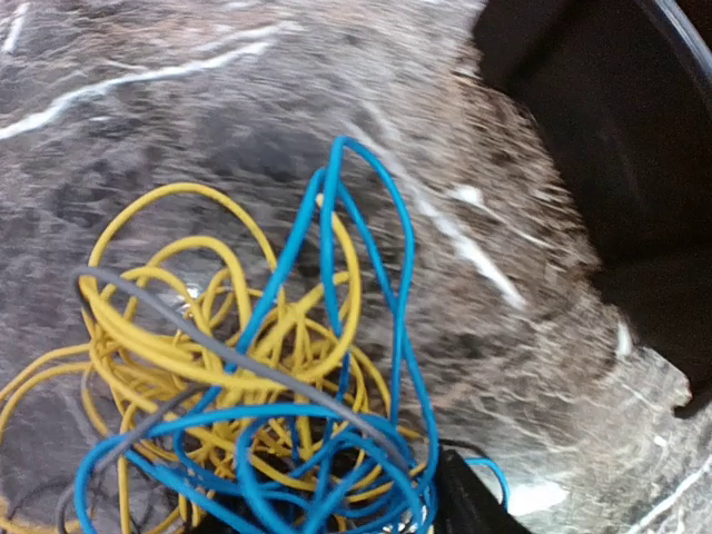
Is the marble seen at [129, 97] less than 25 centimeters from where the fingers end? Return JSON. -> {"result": true}
